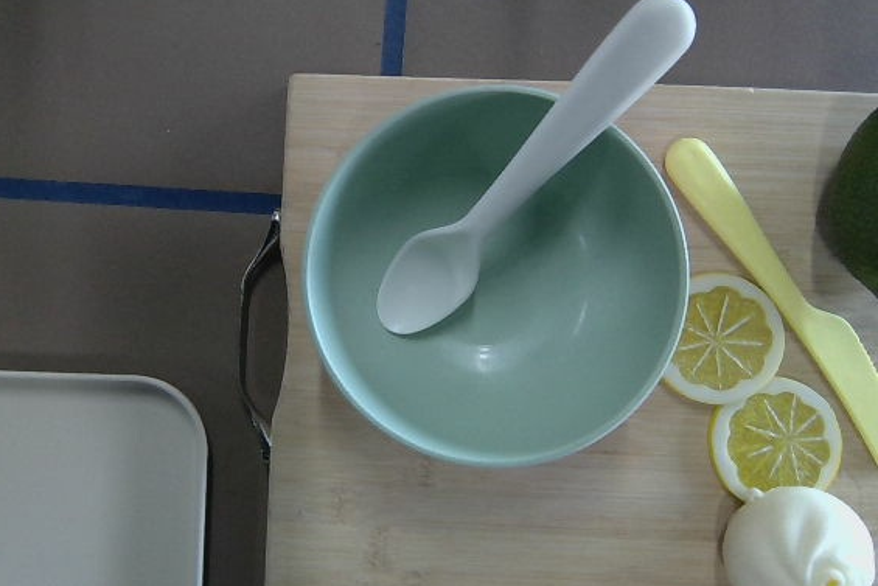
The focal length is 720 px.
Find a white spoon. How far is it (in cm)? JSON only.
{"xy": [431, 277], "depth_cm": 29.4}
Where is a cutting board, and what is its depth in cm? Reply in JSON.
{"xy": [609, 529], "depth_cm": 32.4}
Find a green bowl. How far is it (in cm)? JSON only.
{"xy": [558, 347], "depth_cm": 29.4}
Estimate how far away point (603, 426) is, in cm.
24.9
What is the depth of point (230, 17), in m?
0.349
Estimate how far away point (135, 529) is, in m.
0.345
